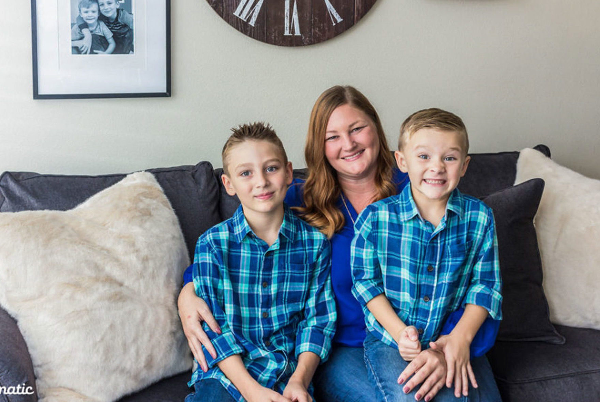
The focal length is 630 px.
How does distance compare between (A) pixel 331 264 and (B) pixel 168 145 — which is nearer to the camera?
(A) pixel 331 264

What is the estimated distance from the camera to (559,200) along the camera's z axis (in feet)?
6.94

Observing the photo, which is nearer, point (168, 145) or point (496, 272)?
point (496, 272)

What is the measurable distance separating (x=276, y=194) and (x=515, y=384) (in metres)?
0.86

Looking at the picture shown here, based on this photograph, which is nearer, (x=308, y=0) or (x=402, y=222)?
(x=402, y=222)

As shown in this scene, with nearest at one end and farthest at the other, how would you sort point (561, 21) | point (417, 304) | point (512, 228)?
point (417, 304), point (512, 228), point (561, 21)

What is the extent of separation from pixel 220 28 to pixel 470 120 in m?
1.10

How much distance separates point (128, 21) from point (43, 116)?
44 cm

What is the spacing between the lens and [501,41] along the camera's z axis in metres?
2.61

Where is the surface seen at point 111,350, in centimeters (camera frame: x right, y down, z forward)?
(-47, 37, 157)

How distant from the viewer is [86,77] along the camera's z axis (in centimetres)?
219

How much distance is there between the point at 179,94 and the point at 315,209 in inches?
31.7

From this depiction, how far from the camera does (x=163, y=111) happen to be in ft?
7.61

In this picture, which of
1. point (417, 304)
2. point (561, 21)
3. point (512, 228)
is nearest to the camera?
point (417, 304)

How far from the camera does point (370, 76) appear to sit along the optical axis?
2502mm

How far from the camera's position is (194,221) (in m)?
1.97

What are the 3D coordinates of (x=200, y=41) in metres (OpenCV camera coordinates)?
(-0.36, -0.59, 2.31)

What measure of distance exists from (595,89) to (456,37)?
0.70 metres

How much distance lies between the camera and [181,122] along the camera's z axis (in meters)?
2.35

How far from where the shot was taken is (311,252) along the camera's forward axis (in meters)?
1.73

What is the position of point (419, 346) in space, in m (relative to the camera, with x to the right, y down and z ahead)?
(0.29, 0.36, 1.54)

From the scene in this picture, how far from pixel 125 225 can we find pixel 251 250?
367mm

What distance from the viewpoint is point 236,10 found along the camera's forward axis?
7.54 ft
